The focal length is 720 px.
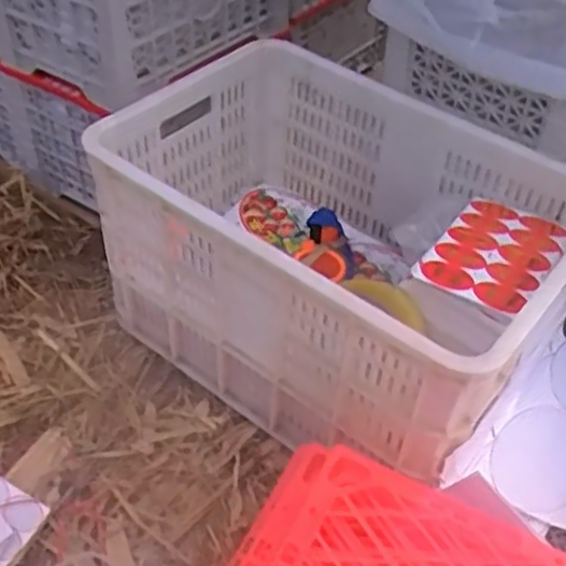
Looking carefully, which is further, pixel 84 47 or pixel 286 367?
pixel 84 47

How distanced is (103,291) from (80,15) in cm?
39.1

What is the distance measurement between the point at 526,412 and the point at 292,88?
1.784ft

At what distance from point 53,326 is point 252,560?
543 mm

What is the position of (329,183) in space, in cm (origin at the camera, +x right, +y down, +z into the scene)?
(6.9, -14.7, 106.0)

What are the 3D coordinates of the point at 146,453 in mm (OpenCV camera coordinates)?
(-169, 211, 890)

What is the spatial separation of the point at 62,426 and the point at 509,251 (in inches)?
23.87

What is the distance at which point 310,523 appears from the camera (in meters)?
0.60

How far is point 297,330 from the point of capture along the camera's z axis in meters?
0.77

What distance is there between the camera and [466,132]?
88.6 centimetres

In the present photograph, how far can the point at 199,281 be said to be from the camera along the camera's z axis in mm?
848

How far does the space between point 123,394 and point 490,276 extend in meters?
0.49

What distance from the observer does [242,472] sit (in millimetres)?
866

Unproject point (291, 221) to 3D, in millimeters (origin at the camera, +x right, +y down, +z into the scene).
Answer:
(12, -92, 1067)

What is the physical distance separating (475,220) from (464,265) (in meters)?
0.10

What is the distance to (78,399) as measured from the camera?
968 mm

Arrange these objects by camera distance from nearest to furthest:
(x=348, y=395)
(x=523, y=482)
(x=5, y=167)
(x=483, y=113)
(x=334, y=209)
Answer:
1. (x=348, y=395)
2. (x=523, y=482)
3. (x=483, y=113)
4. (x=334, y=209)
5. (x=5, y=167)

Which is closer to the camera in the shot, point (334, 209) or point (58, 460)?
point (58, 460)

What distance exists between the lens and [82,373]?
98.5cm

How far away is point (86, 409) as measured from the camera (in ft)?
3.16

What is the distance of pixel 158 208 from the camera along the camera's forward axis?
80.5 centimetres

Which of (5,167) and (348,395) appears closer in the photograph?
(348,395)

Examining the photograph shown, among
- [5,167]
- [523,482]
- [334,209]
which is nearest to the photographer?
[523,482]
